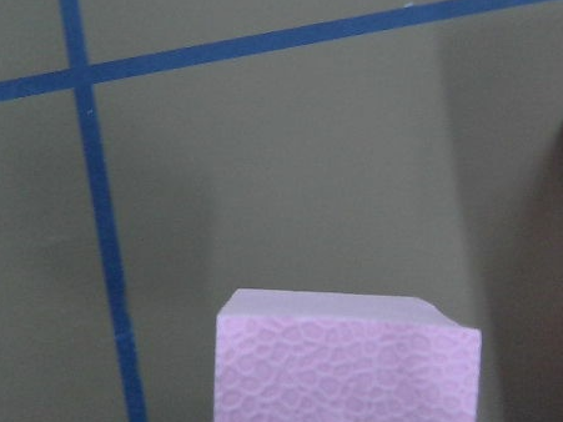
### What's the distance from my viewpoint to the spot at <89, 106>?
11.9 in

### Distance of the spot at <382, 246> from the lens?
12.2 in

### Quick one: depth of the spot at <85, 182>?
11.9 in

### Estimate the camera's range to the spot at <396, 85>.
12.1 in

